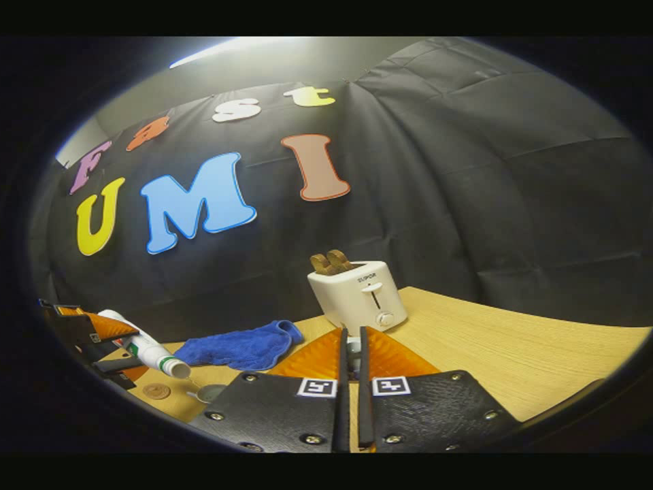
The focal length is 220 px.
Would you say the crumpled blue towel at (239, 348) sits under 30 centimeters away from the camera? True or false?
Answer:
False
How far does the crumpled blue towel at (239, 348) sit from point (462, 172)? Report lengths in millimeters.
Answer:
704 millimeters
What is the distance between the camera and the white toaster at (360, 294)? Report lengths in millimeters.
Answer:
346 millimeters
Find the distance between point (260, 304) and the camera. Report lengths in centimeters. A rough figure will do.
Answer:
58 centimeters
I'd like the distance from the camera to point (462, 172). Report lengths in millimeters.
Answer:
435 millimeters
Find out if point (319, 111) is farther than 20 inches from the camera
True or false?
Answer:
True
